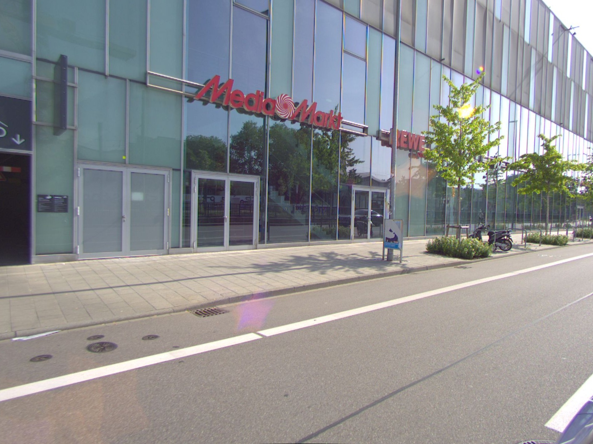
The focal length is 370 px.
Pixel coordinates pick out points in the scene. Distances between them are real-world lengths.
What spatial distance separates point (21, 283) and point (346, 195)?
4073 centimetres

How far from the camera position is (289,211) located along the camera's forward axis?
128 feet

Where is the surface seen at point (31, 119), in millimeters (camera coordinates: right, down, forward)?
(-6104, -2272, 8595)

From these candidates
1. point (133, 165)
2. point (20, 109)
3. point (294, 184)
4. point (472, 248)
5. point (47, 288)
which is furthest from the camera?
point (294, 184)

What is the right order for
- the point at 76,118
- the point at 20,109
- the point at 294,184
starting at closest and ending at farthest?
1. the point at 20,109
2. the point at 76,118
3. the point at 294,184

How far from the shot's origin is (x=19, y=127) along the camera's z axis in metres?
8.47

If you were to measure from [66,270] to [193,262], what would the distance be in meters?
2.73

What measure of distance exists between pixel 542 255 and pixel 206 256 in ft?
40.9

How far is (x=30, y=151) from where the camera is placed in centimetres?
862

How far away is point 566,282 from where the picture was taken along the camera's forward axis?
8463 millimetres

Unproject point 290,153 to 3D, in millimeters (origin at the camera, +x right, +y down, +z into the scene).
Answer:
(-665, -6976, 38880)

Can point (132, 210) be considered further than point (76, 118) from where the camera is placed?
Yes

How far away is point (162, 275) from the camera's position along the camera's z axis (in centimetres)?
808

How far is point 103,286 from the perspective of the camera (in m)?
7.02

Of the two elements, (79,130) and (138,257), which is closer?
(79,130)

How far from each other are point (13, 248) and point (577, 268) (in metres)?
16.9

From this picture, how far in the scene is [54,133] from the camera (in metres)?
8.87

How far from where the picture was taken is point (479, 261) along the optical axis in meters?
12.3

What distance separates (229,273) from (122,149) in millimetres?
4498

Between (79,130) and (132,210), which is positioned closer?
(79,130)

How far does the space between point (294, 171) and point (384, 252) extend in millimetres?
27415

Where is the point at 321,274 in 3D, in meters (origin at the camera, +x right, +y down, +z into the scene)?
(0.59, 1.20, 8.66)

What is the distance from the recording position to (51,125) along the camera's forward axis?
28.8 ft
